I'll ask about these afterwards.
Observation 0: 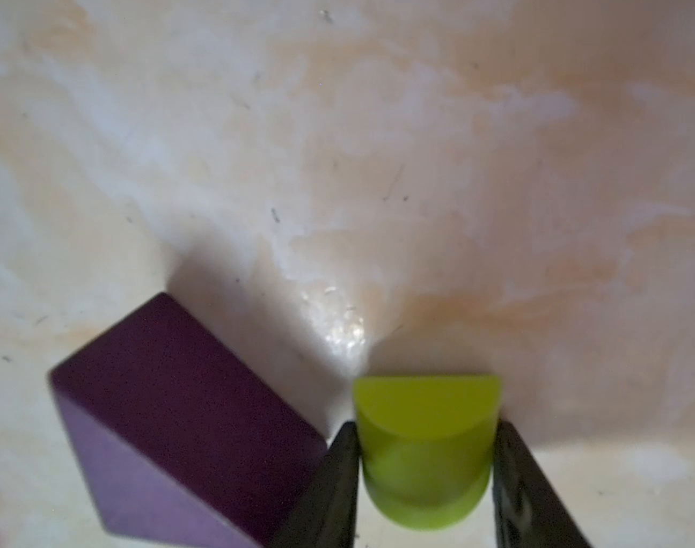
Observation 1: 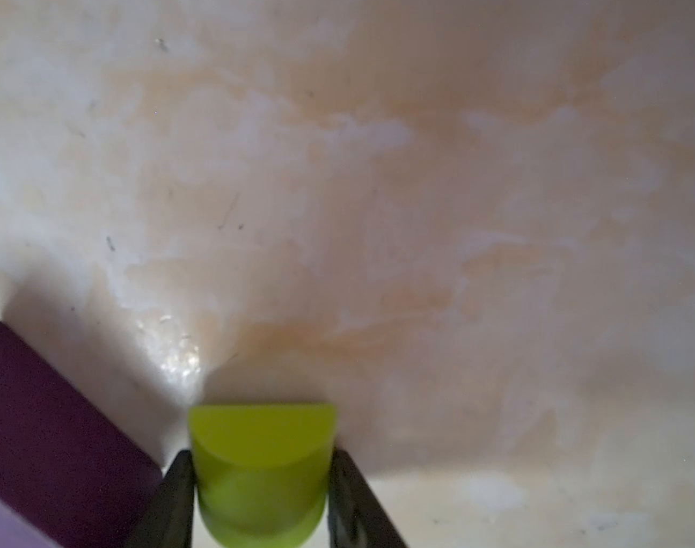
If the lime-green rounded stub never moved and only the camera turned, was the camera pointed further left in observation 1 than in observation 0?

no

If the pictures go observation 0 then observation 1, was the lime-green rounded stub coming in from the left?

no

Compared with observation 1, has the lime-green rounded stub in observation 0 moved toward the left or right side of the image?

right

